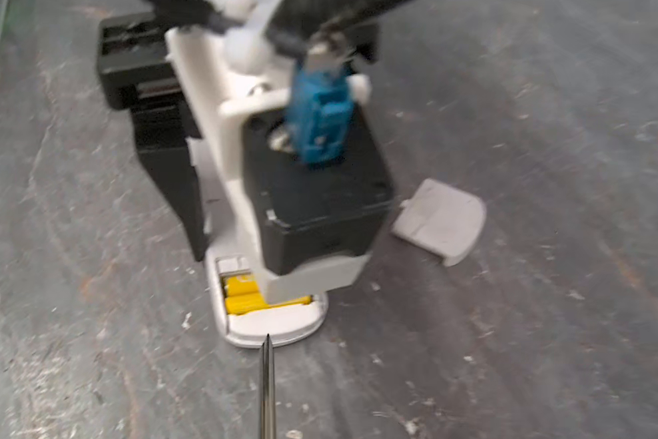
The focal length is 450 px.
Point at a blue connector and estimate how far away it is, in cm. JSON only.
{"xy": [319, 112], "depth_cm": 9.7}
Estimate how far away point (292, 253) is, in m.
0.110
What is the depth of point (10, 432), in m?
0.199
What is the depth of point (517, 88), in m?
0.344
